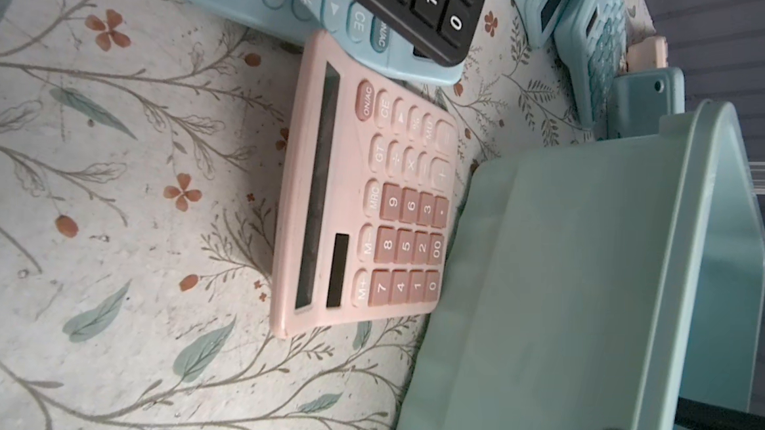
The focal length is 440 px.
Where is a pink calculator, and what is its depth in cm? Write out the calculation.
Pixel: (370, 156)
Opposite edges: (351, 321), (382, 75)
Size in the image = sqrt((382 - 351)**2 + (321 - 75)**2) = 248 px
Real size ~ 11.8 cm
Distance = focal length * real size / size in the image = 440 * 11.8 / 248 = 20.9 cm
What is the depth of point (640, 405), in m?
0.18
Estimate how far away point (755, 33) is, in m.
0.55
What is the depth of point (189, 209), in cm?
18.7
